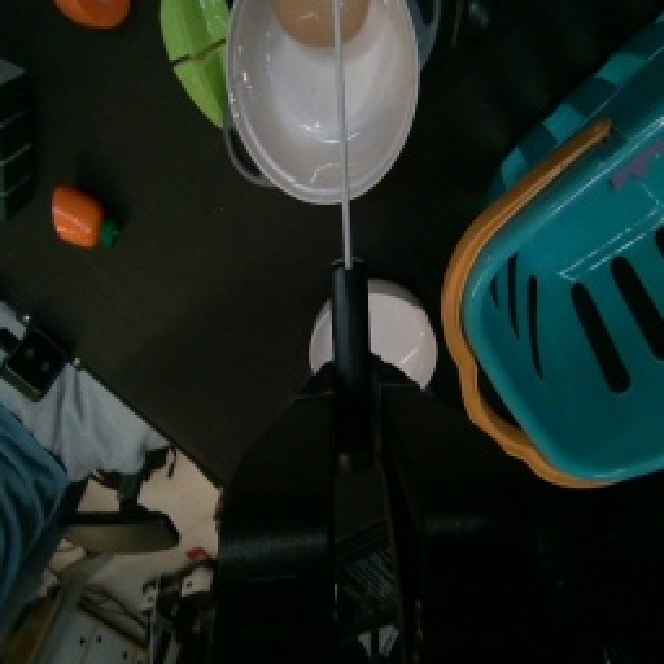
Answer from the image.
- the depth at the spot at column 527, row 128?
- 29 cm
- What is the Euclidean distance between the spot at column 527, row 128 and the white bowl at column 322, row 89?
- 15 cm
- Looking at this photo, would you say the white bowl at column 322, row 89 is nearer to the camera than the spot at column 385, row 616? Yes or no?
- Yes
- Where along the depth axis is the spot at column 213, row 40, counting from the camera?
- 26 cm
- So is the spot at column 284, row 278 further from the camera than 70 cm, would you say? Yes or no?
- No
